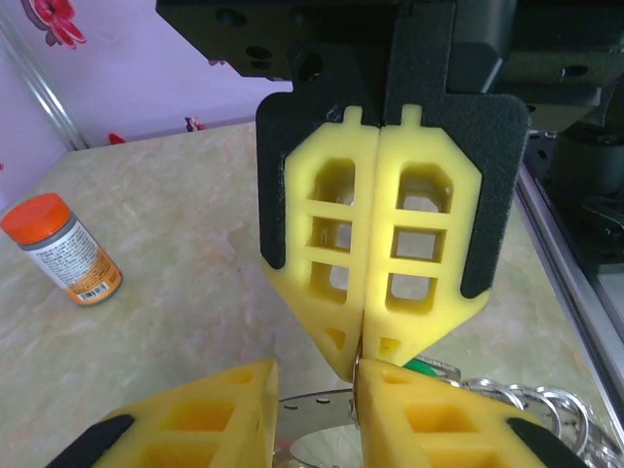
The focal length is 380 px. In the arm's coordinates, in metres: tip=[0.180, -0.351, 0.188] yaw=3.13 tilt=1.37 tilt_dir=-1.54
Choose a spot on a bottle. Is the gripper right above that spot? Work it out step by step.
Bottle: pixel (42, 223)
Spot straight below the gripper: (316, 353)
Gap right in the picture ≈ -0.258 m
Gap up in the picture ≈ 0.195 m
Picture right, in the arm's axes = (cos(yaw), sin(yaw)) = (cos(3.13), sin(3.13)) = (-1.000, 0.012)
Picture up, in the arm's axes = (-sin(yaw), cos(yaw)) = (-0.012, -1.000)
Move = gap right × picture right + gap up × picture up = -0.258 × (-1.000, 0.012) + 0.195 × (-0.012, -1.000) = (0.256, -0.198) m
New position = tip + move = (0.180, -0.351) + (0.256, -0.198) = (0.436, -0.549) m
Distance to move = √(0.256² + (-0.198)²) = 0.324 m
Lined up (within 0.02 m)? 0.324 ≥ 0.02, so no
